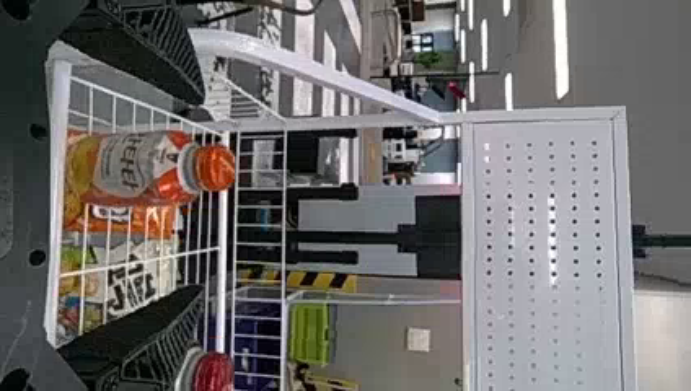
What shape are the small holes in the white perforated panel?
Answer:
Round
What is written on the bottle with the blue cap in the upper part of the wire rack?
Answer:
Its cap is orange, not blue.
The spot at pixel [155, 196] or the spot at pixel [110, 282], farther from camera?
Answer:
spot at pixel [110, 282]
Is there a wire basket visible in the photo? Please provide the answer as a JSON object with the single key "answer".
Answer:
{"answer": "yes"}
